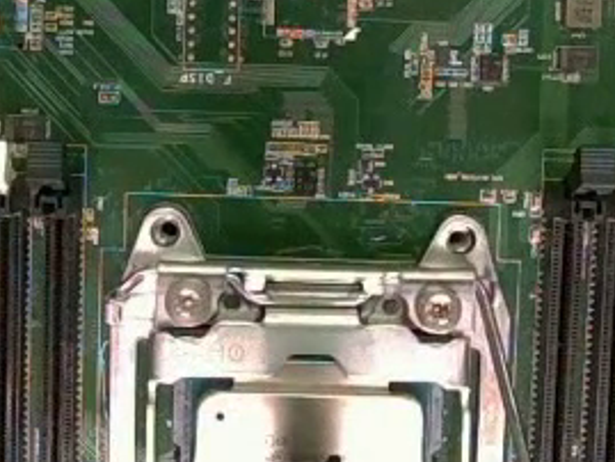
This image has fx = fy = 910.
Q1. Depth estimate for the cpu cover located at 302,303, please. Give it in cm. Number only.
A1. 16.8

Q2. What distance separates point 243,120 from the camera, in cm? Number only.
A2. 17.0

Q3. Depth to point 536,264, please. Give it in cm. Number only.
A3. 17.5

Q4. I need to know if point 26,97 is closer than 10cm to the camera. (yes/no)
A4. no

Q5. What's the z-distance of point 517,8 from the camera, in cm? Number only.
A5. 17.1

